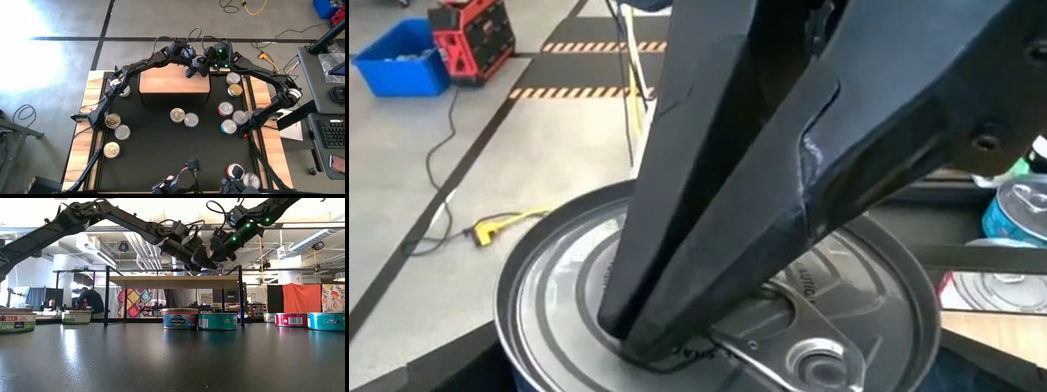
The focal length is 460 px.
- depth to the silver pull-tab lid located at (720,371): 7.8 centimeters
